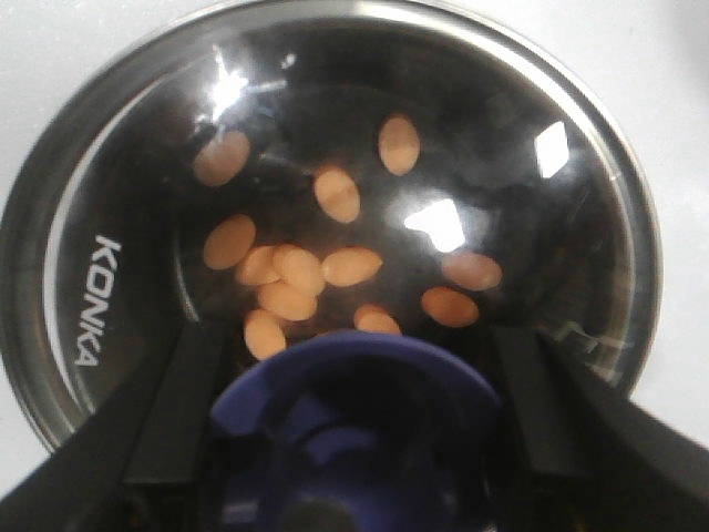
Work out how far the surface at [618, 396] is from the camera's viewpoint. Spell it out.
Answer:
eight centimetres
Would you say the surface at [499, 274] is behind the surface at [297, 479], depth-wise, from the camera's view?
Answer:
yes
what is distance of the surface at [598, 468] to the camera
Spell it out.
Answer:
eight centimetres
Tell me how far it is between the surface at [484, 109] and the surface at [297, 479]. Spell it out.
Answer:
sixteen centimetres
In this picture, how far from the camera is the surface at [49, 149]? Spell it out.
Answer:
fifteen centimetres
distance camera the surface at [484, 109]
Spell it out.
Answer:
twenty-one centimetres
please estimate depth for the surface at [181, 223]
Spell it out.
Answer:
twenty-three centimetres
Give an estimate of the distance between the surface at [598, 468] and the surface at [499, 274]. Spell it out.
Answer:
seventeen centimetres
